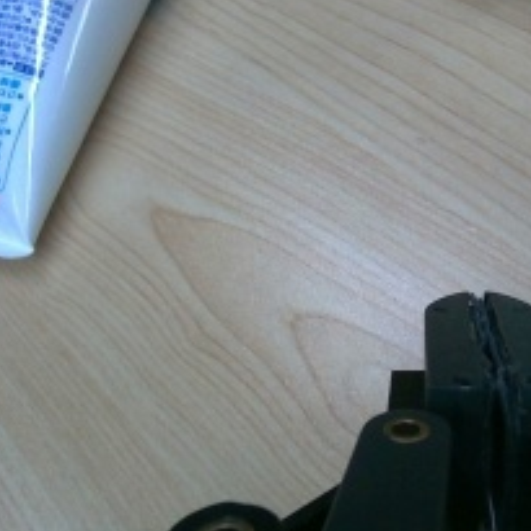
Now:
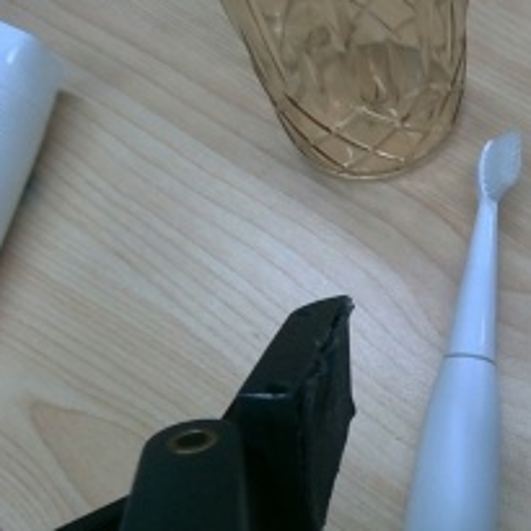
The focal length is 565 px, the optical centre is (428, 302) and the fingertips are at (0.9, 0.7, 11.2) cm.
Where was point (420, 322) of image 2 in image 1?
out of view
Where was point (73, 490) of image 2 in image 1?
[198, 302]
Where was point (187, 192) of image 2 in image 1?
[334, 0]
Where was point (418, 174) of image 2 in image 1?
out of view
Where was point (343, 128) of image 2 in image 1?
out of view
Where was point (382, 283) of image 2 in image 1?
out of view
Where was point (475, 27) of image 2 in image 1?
out of view
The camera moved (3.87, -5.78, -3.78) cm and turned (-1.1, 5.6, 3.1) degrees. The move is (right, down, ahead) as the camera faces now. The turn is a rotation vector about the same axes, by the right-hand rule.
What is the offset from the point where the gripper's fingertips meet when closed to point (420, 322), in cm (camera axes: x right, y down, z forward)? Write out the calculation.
Same point in image 1: out of view, so can't triangulate
Depth ≈ 18.8 cm
Right of the camera = (x - centre x) · depth / focal length = (420 - 428) · 18.8 / 565 = -0.3 cm
Down from the camera = (y - centre y) · depth / focal length = (322 - 302) · 18.8 / 565 = 0.7 cm
Offset = (right, down, depth) - fingertips = (-0.3, 0.7, 18.8) - (0.9, 0.7, 11.2) = (-1.2, 0.0, 7.6) cm
Would closing now pinch that exact spot? no
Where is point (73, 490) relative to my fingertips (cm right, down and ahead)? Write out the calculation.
Same point in image 1: (198, 302)
Lens distortion: small
Without the rotation = (198, 302) rotated by (1.1, -5.6, -3.1) degrees = (131, 305)
Shift in y = 305 - 490 = -185 px
Pixels from centre = 305 - 302 = 3 px
Depth = (focal length · move down - pixels from centre · move ahead) / shift = (565 · (-5.78) - 3 · (-3.78)) / (-185) = (-3265.7 - (-11.34)) / (-185) = -3254.36 / (-185) = 17.6 cm
Right of the camera = (x - centre x) · depth / focal length = (73 - 428) · 17.6 / 565 = -11.1 cm
Down from the camera = (y - centre y) · depth / focal length = (490 - 302) · 17.6 / 565 = 5.9 cm
Offset = (right, down, depth) - fingertips = (-11.1, 5.9, 17.6) - (0.9, 0.7, 11.2) = (-12.0, 5.2, 6.4) cm
Would closing now pinch that exact spot? no
